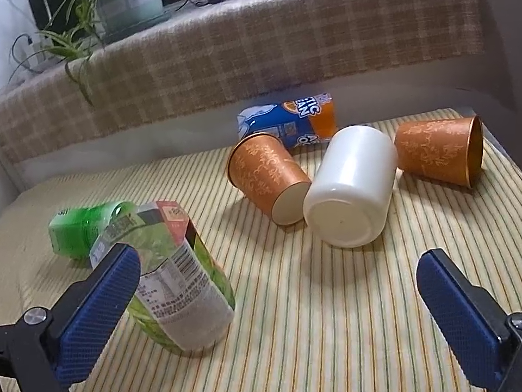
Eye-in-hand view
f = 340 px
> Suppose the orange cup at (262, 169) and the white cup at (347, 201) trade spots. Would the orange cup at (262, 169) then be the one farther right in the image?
Yes.
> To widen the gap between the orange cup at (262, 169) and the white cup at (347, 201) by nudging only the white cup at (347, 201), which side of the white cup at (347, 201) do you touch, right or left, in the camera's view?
Left.
